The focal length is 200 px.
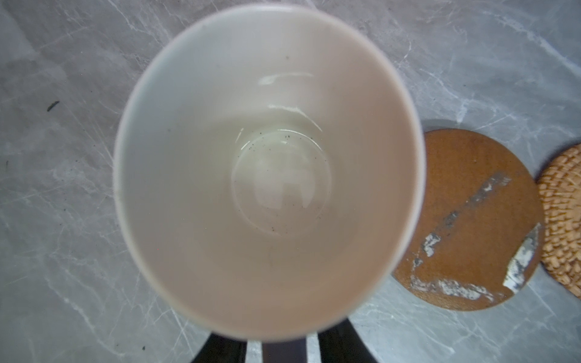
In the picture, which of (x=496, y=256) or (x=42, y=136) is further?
(x=42, y=136)

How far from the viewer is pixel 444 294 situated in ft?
0.443

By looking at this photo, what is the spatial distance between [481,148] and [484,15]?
0.102 m

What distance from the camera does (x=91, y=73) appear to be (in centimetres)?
16.5

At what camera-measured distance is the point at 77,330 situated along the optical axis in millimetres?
150

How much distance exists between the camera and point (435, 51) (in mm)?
159

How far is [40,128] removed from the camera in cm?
16.3

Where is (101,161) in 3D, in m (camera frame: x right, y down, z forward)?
(-0.152, -0.015, 0.159)

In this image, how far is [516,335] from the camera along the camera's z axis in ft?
0.468

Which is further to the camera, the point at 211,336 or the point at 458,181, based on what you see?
the point at 458,181

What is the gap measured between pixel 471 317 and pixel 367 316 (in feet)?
0.226

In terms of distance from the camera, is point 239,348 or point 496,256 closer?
point 239,348

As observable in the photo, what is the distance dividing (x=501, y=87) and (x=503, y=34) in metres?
0.039

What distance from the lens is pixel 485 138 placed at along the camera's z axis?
14.2 centimetres

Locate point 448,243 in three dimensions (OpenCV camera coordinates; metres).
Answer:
(0.103, 0.037, 0.137)

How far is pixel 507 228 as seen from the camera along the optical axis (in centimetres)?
13.7

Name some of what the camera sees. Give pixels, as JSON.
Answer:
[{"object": "mug", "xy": [267, 172]}]

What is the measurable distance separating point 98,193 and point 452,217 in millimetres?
259
